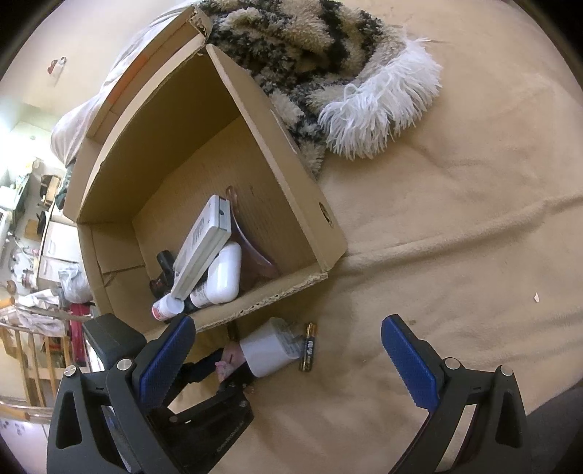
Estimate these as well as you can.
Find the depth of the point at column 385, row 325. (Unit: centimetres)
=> 10.1
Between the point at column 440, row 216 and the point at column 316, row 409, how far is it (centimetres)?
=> 18.6
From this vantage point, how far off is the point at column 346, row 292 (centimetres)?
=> 16.8
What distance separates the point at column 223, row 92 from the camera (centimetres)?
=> 16.0
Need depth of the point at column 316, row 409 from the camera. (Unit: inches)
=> 6.2
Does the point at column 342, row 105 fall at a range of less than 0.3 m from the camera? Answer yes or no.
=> yes
